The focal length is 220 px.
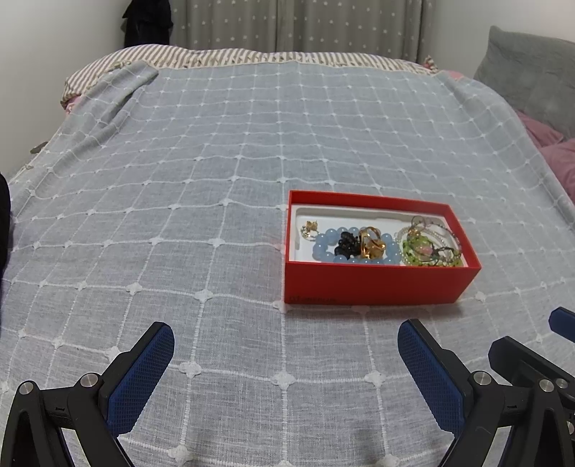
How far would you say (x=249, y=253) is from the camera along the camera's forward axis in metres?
0.271

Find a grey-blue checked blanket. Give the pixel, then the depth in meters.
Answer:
(216,179), 0.381 meters

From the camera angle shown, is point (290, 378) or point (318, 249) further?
point (318, 249)

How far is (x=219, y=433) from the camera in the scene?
0.466 ft

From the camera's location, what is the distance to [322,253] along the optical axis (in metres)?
0.225

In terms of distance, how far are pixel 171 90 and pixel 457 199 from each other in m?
0.845

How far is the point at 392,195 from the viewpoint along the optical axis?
371mm

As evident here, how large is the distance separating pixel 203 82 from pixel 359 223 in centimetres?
77.1

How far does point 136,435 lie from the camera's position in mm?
129

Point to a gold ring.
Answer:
[371, 245]

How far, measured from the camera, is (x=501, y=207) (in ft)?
1.207

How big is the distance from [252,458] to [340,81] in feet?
2.897

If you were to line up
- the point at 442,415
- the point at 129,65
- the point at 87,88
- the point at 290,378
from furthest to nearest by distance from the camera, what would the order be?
the point at 129,65
the point at 87,88
the point at 290,378
the point at 442,415

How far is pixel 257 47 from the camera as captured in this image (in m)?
1.907

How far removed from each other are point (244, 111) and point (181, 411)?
684 millimetres

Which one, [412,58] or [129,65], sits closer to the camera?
[129,65]

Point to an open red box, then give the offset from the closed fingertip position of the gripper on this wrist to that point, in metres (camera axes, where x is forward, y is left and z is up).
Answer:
(377, 283), offset (0.076, -0.074, 0.000)

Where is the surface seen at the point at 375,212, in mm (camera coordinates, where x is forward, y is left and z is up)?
(261, -90, 29)

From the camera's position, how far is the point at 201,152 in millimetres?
456

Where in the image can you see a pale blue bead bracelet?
(323,246)

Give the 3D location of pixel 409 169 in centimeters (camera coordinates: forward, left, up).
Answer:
(45.1, -23.3, 13.7)
